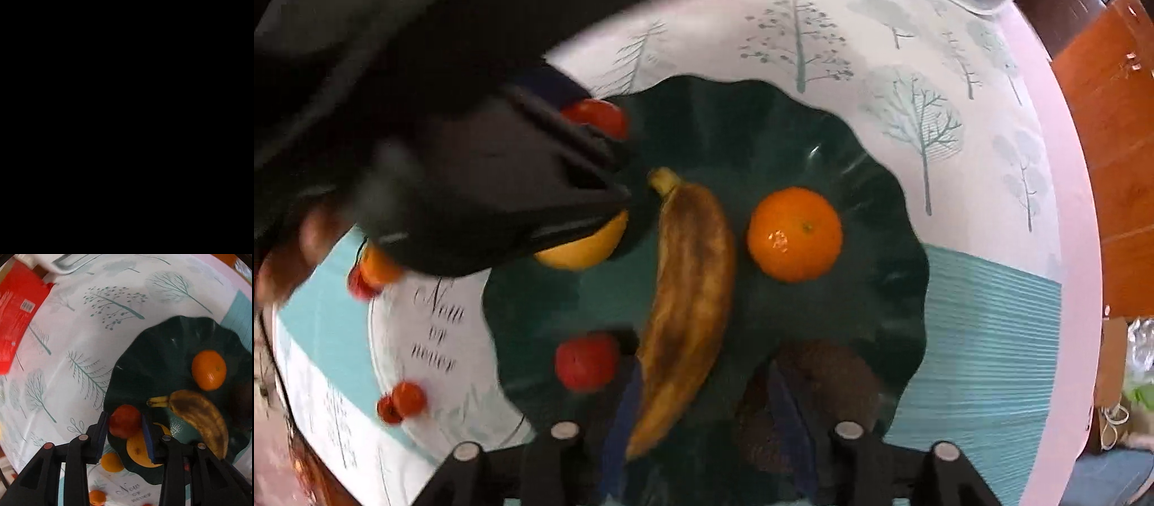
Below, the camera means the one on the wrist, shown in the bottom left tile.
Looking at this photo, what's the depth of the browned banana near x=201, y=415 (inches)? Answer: 4.0 in or so.
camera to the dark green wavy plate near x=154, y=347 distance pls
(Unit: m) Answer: The camera is 0.133 m from the dark green wavy plate near x=154, y=347.
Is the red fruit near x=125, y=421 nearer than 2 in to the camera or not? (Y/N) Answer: N.
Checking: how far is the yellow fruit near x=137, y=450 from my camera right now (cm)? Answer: Close to 10.8 cm.
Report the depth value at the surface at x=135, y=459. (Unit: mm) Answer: Close to 109 mm.
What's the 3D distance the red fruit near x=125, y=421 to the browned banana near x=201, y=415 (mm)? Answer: roughly 79 mm
